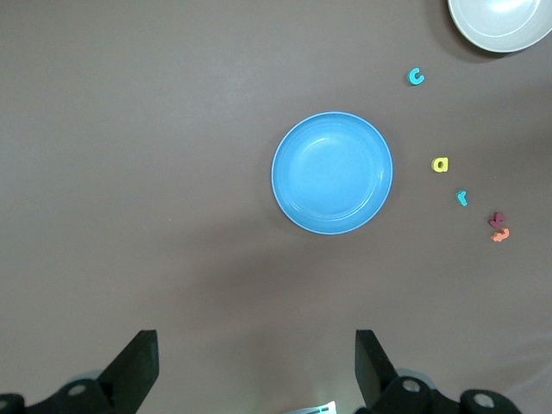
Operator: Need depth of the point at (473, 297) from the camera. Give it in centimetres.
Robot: 62.5
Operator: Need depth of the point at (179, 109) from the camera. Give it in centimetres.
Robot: 52.1
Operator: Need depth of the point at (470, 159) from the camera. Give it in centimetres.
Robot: 57.2
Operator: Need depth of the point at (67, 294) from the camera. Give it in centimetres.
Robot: 56.8
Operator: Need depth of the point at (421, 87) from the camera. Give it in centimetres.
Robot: 54.2
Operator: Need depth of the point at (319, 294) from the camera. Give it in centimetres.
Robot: 60.0
